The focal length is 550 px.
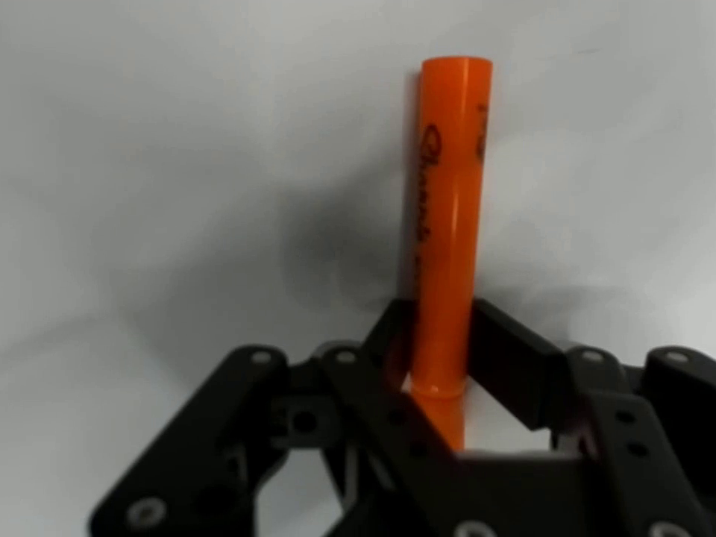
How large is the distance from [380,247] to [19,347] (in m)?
0.110

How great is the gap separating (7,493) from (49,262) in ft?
0.249

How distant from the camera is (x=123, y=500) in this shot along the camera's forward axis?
0.081 meters

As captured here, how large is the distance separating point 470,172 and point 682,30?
74 mm

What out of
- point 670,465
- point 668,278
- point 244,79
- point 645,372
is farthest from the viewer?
point 668,278

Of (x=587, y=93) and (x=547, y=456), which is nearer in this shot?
(x=547, y=456)

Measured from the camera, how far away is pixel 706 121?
6.40 inches

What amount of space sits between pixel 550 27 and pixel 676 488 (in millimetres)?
123

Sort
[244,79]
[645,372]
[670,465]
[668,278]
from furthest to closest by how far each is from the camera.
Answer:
[668,278] → [244,79] → [645,372] → [670,465]

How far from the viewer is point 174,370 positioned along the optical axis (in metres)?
0.164

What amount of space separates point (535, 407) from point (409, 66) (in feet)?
0.317

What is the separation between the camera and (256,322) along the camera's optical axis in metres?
0.163

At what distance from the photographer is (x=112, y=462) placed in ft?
0.552

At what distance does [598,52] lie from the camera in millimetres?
156

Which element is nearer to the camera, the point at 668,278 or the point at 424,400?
the point at 424,400

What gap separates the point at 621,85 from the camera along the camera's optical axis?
0.520ft

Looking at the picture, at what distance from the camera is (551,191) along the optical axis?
163 mm

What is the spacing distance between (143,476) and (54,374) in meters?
0.092

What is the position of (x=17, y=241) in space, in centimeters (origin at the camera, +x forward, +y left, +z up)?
(15.1, 9.7, 0.8)

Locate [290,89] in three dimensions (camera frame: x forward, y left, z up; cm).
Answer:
(15.1, 1.9, 5.0)

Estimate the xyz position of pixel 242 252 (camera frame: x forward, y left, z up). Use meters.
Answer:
(0.159, 0.034, 0.005)

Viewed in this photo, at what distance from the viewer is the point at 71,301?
15.6 centimetres
